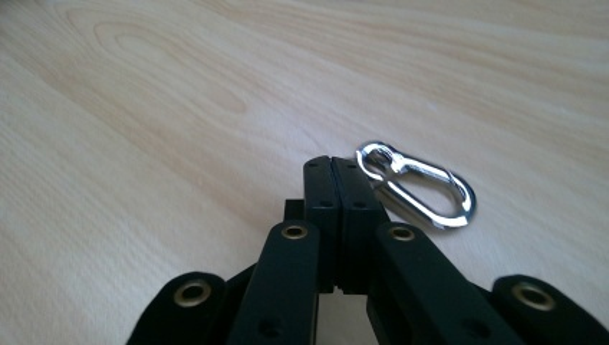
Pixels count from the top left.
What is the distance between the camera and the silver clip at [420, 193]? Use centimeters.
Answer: Roughly 12 cm.
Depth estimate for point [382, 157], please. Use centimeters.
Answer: That's 13 cm.
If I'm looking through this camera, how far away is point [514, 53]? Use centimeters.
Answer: Roughly 15 cm from the viewpoint.
